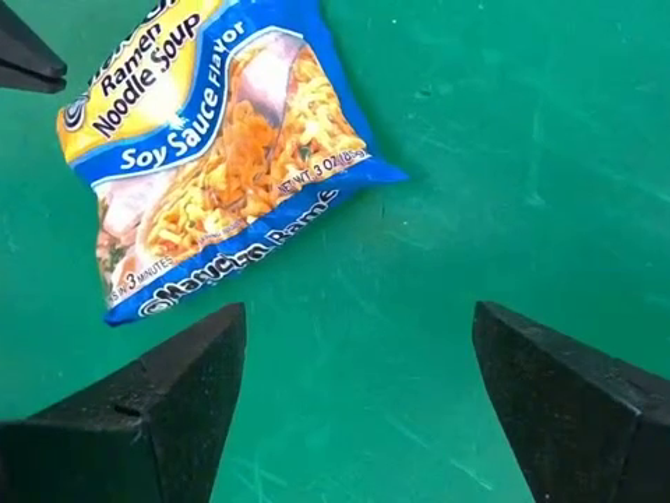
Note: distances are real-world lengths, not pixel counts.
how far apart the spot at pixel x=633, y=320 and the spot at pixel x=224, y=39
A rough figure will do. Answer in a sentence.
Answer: As the crow flies, the spot at pixel x=633, y=320 to the spot at pixel x=224, y=39 is 16 cm.
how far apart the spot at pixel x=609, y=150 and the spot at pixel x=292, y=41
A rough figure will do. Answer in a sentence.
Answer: As the crow flies, the spot at pixel x=609, y=150 to the spot at pixel x=292, y=41 is 11 cm.
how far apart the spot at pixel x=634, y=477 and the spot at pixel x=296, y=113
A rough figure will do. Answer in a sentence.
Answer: As the crow flies, the spot at pixel x=634, y=477 to the spot at pixel x=296, y=113 is 12 cm.
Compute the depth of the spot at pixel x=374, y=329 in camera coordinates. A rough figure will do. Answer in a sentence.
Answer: The spot at pixel x=374, y=329 is at a depth of 17 cm.
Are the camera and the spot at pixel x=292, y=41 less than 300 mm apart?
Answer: Yes
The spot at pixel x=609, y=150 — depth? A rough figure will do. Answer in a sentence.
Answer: The spot at pixel x=609, y=150 lies at roughly 13 cm from the camera.
